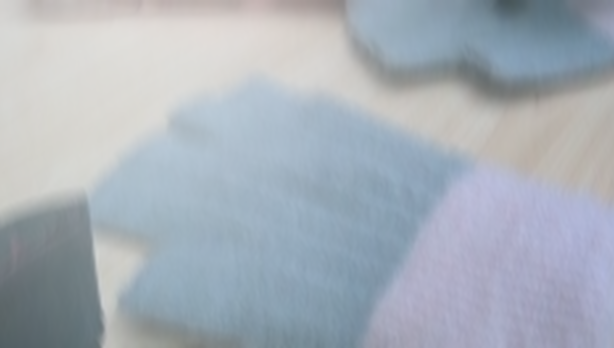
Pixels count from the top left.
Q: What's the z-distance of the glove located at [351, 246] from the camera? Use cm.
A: roughly 15.7 centimeters
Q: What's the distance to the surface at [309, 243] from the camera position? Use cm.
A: roughly 16.1 centimeters
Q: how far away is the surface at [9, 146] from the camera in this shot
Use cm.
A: roughly 21.8 centimeters
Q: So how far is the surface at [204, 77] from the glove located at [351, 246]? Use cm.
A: roughly 13.0 centimeters
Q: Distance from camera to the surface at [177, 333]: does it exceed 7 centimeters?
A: yes
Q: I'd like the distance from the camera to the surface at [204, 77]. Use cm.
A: roughly 25.5 centimeters
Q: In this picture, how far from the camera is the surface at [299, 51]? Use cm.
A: roughly 27.2 centimeters
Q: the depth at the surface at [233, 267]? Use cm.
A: roughly 15.7 centimeters
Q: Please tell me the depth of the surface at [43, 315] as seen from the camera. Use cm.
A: roughly 7.5 centimeters
